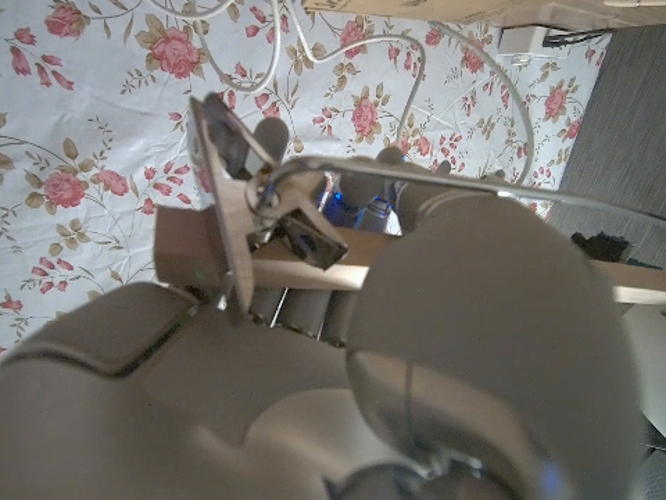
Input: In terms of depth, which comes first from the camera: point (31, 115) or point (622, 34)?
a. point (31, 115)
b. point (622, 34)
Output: a
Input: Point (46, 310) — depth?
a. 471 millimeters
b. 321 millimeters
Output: a
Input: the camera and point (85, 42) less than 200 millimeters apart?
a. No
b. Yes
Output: a
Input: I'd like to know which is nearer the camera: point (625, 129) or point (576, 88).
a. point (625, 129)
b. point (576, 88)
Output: b
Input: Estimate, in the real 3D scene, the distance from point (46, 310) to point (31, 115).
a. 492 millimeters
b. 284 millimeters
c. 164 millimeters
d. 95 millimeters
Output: b
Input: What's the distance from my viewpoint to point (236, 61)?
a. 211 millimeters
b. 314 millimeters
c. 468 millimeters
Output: c
